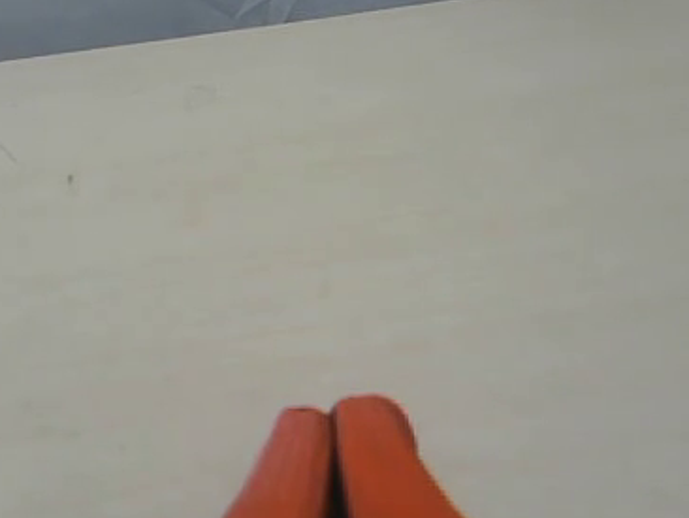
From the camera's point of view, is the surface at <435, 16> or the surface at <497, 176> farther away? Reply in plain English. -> The farther one is the surface at <435, 16>.
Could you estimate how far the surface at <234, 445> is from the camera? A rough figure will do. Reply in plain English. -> Its depth is about 344 mm.
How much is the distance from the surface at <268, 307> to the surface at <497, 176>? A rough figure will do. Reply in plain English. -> About 146 mm.
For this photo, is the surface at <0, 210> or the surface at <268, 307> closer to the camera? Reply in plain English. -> Looks like the surface at <268, 307>.
